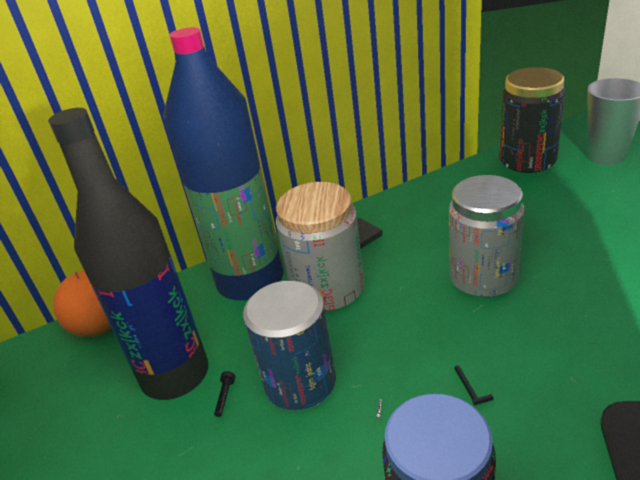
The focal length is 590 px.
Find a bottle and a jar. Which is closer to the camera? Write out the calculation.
Bottle: pixel (130, 268), depth ≈ 51.1 cm
Jar: pixel (485, 235), depth ≈ 61.2 cm
Compare the depths: 51.1 < 61.2
Closer to the camera: bottle
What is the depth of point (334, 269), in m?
0.644
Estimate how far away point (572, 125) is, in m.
0.958
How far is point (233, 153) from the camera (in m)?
0.610
